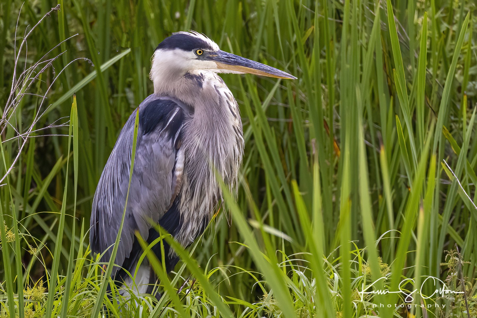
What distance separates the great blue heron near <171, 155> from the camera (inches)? 41.6
